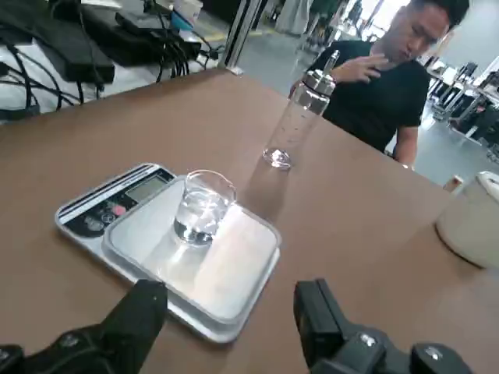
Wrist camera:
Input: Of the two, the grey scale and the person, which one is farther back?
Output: The person
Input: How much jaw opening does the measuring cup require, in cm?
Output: About 4.3 centimetres
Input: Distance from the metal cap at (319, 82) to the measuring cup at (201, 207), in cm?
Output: About 30.0 centimetres
